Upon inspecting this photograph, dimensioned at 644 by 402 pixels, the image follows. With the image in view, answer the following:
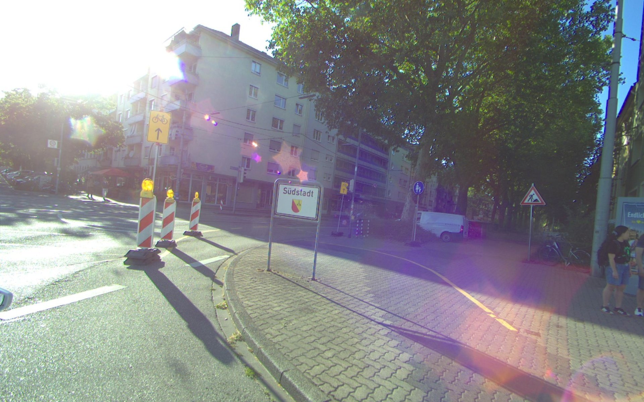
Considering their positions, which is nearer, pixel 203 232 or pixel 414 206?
pixel 203 232

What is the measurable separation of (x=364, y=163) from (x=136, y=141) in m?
35.7

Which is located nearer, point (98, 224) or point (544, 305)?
point (544, 305)

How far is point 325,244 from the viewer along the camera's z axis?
1335 cm

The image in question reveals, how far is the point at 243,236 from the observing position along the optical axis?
13379 mm

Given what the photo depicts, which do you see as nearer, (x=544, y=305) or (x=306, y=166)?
(x=544, y=305)

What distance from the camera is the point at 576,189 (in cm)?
1865

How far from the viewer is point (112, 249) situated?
7677mm

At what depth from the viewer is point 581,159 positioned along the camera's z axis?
796 inches

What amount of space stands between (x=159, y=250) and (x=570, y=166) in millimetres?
22224

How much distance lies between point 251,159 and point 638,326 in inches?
1472

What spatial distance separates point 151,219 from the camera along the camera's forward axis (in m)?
6.61

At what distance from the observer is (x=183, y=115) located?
1377 inches

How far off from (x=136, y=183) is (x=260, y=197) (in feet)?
53.3

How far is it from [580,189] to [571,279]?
11.9 metres

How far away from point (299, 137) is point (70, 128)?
2448 centimetres

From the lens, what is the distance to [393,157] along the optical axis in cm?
6865

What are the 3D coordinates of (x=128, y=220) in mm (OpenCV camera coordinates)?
(-7913, 433, 13431)

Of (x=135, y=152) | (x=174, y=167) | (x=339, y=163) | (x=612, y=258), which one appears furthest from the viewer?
(x=339, y=163)

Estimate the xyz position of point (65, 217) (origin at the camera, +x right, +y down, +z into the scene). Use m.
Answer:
(-9.59, 0.26, 12.33)

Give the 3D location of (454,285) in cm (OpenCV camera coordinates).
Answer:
(289, 162, 731)

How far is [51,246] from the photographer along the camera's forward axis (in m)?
7.17

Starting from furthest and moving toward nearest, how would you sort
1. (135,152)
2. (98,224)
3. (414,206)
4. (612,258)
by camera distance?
(135,152) > (414,206) > (98,224) > (612,258)
